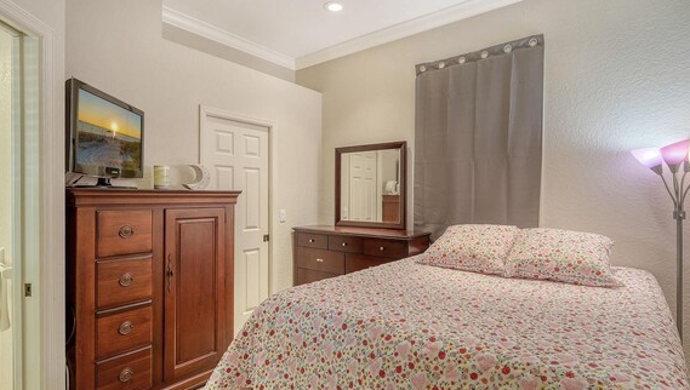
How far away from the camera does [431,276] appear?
2266 millimetres

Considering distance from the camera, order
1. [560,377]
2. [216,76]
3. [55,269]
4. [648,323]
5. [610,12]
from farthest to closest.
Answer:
[216,76]
[610,12]
[55,269]
[648,323]
[560,377]

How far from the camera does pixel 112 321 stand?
2.05 meters

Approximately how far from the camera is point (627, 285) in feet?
6.61

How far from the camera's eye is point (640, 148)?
247cm

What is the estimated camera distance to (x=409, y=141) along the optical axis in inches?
143

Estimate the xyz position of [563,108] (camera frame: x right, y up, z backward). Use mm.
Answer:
(1630, 648, -2776)

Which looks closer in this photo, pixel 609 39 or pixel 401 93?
pixel 609 39

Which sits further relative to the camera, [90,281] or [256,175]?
[256,175]

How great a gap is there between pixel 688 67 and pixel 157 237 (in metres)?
3.47

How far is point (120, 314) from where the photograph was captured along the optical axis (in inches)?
82.1

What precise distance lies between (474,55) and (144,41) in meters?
2.63

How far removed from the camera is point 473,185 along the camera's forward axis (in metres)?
3.17

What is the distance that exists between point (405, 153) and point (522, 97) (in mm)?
1120

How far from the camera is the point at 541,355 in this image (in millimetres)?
1147

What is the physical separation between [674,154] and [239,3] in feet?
10.7

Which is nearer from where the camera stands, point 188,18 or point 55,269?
point 55,269

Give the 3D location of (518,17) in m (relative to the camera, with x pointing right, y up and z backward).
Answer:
(1.40, 1.43, -2.99)

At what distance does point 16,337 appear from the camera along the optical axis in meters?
1.76

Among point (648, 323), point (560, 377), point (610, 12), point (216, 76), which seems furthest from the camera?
point (216, 76)

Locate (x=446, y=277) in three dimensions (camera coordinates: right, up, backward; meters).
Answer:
(0.61, -0.50, -2.25)

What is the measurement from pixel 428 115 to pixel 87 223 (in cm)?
274

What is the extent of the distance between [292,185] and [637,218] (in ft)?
9.62
